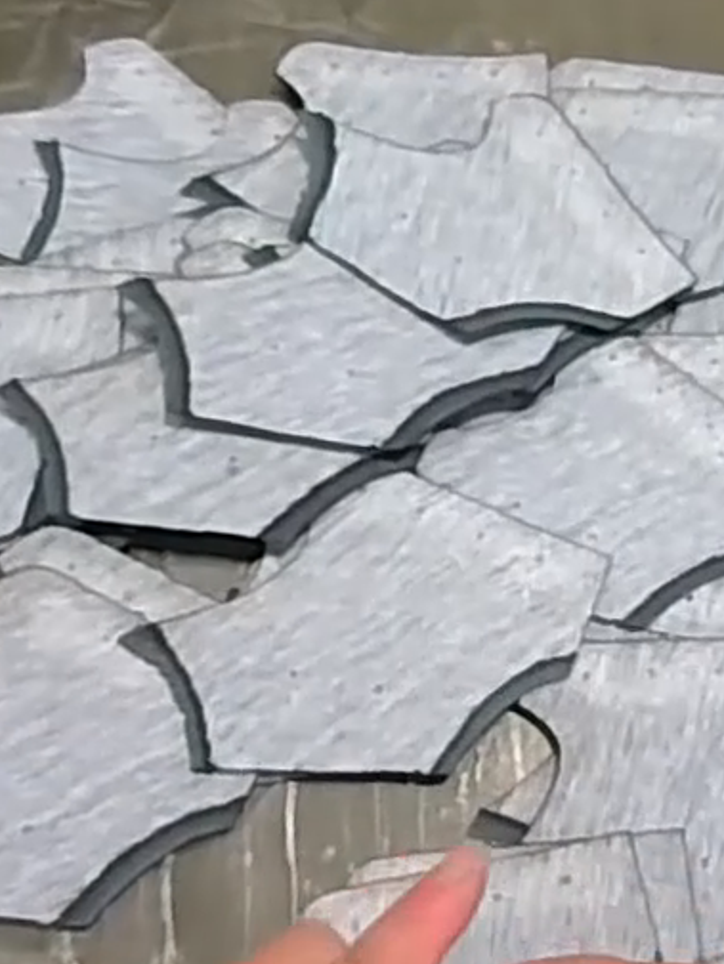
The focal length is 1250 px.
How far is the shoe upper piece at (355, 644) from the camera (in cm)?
40.6
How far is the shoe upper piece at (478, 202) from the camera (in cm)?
46.2
